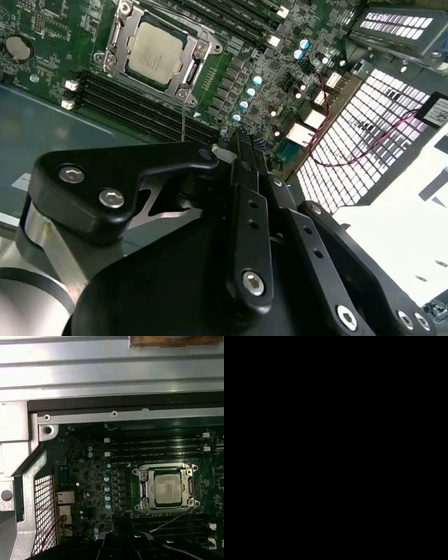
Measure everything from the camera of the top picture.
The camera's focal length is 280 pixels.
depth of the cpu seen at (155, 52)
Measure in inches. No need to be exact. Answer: Around 10 in.
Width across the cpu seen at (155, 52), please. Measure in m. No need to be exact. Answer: Somewhere near 0.05 m.
